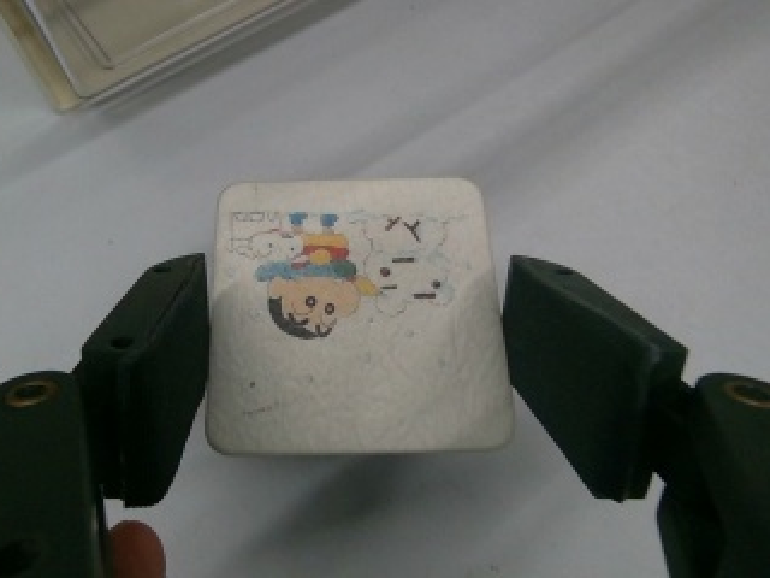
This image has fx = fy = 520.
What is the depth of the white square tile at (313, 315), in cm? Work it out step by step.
True span ≈ 5.1 cm
Opposite edges: (212, 315), (499, 315)
Apparent span = 499 - 212 = 287 px
Depth = focal length × true span / apparent span = 520 × 5.1 / 287 = 9.2 cm
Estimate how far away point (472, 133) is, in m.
0.165
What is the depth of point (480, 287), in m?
0.094
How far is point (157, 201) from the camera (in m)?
0.158
